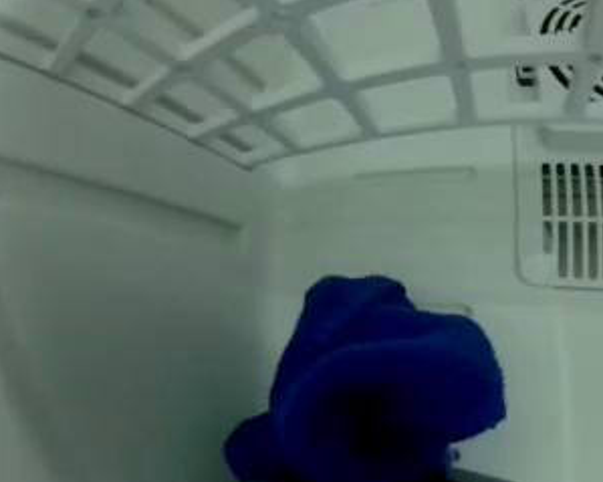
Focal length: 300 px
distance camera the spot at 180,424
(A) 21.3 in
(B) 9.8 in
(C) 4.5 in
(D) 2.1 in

(C) 4.5 in

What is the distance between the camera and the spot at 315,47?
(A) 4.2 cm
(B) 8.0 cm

(B) 8.0 cm

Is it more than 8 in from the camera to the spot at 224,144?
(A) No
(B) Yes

(A) No

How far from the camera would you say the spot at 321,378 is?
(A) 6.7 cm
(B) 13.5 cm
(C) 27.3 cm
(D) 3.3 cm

(A) 6.7 cm

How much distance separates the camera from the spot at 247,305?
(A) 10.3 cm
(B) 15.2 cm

(B) 15.2 cm

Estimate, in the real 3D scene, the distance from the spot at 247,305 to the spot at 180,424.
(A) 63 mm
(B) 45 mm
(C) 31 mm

(A) 63 mm

